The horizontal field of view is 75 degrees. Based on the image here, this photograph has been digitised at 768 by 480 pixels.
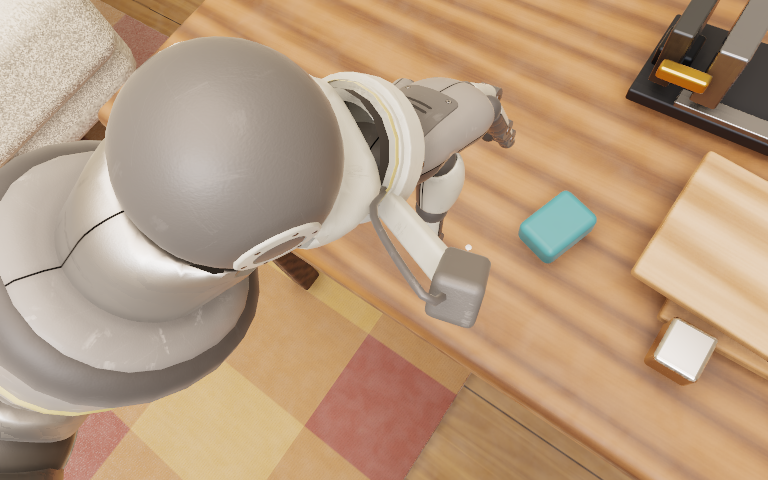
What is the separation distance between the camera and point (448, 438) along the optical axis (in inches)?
47.80

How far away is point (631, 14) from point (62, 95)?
127.5cm

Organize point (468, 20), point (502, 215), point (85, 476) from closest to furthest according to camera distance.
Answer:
point (502, 215), point (468, 20), point (85, 476)

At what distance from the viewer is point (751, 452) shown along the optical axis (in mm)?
451

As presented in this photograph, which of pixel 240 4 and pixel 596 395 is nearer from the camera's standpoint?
pixel 596 395

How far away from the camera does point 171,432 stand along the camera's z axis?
4.298 ft

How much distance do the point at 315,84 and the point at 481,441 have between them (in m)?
1.198

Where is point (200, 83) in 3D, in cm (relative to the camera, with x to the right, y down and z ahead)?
(-4.8, -4.1, 13.2)

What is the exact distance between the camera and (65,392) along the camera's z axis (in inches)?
7.00

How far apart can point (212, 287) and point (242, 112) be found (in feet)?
0.224

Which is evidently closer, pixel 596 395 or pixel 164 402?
pixel 596 395

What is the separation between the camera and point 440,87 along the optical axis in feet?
0.870

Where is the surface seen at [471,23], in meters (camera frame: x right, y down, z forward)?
(0.120, -0.296, 0.687)

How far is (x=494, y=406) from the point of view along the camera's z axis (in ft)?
4.021

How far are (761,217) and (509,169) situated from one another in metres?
0.250

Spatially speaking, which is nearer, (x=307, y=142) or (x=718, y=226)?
(x=307, y=142)

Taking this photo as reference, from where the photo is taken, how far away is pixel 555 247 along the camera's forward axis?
1.691ft

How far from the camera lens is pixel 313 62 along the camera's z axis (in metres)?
0.703

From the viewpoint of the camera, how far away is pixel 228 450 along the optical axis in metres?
1.271

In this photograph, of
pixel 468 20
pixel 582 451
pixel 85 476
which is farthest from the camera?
pixel 85 476

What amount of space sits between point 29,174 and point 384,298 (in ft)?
1.320

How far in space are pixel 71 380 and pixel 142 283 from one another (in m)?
0.046

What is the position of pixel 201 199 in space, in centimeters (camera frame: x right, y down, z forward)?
(-4.8, -1.1, 13.3)
